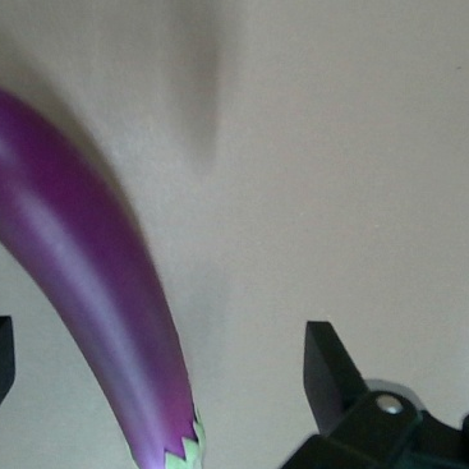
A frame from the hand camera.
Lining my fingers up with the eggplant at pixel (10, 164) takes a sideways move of 4.3 cm to the left.
